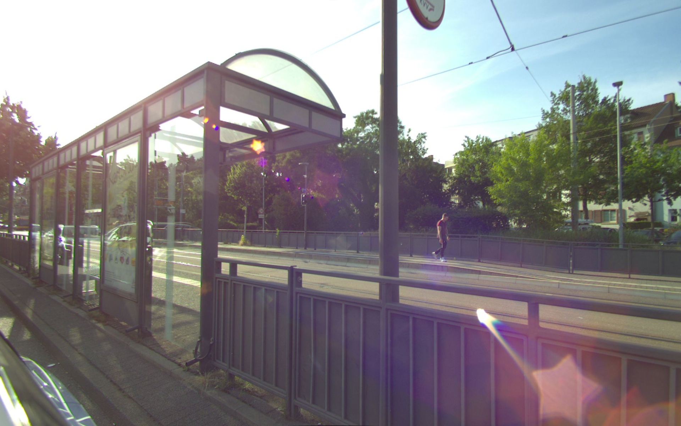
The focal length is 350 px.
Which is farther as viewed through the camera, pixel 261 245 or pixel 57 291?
pixel 261 245

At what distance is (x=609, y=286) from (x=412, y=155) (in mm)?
32881

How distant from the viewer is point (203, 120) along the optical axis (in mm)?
3013

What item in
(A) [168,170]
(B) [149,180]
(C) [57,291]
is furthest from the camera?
(C) [57,291]

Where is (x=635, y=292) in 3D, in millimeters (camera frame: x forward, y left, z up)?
(7943, -6735, -1753)

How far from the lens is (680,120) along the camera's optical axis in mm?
40051

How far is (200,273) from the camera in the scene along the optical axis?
37.3 feet

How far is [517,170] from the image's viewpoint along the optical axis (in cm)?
2501

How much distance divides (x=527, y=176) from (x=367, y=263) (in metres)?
14.8

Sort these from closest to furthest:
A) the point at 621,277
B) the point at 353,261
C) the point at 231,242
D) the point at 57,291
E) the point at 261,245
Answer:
the point at 57,291
the point at 621,277
the point at 353,261
the point at 261,245
the point at 231,242

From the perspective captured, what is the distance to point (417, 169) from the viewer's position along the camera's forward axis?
109 feet

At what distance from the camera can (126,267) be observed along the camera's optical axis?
10.0 meters

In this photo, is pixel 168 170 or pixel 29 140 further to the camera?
pixel 29 140

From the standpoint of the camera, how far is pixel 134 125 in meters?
4.08

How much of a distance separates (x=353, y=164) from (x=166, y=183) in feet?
91.9

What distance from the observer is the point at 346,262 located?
13.6m

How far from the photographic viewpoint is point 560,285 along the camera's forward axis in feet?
29.1

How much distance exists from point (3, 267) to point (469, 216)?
76.4 ft

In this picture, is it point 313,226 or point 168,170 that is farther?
point 313,226

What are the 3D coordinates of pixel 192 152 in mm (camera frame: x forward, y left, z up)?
(6766, 2741, 1093)

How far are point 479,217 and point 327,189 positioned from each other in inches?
513

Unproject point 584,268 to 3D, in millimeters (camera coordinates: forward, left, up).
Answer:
(10913, -7683, -1693)

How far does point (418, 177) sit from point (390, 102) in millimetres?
32288
